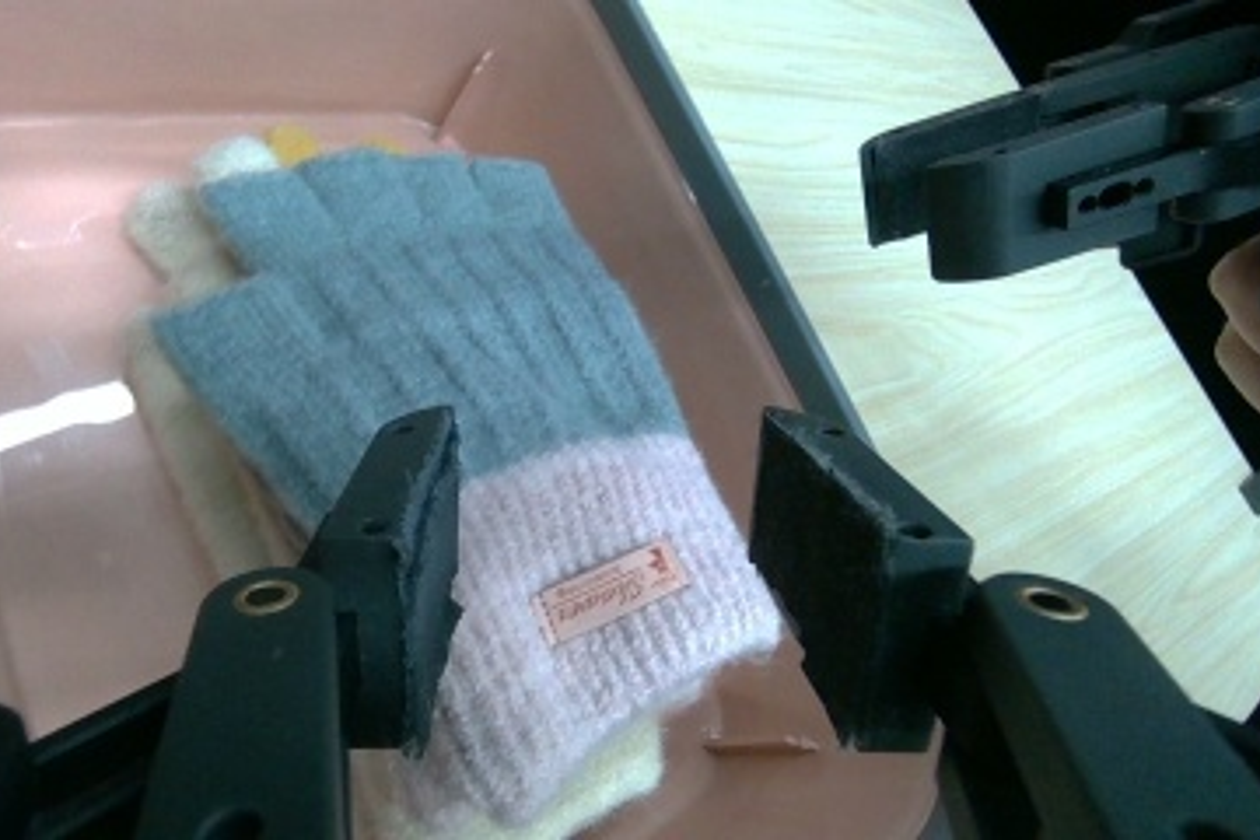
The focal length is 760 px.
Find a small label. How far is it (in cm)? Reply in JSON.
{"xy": [607, 589], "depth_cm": 14.4}
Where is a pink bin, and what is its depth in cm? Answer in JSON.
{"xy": [15, 211], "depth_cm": 19.9}
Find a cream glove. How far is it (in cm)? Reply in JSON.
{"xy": [197, 442], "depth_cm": 18.3}
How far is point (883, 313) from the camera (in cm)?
38.6
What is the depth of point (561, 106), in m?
0.24
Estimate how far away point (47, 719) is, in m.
0.17
